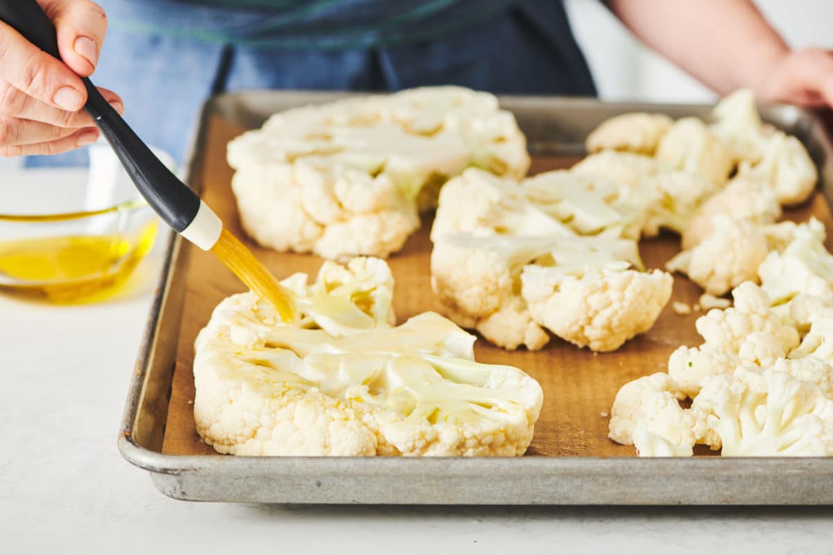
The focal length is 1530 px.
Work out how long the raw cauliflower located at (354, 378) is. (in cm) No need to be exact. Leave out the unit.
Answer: 15
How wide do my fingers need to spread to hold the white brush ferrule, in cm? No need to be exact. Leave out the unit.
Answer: 2
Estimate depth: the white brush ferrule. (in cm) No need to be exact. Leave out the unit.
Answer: 66
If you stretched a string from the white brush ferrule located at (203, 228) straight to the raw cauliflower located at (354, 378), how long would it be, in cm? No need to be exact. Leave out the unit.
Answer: 9
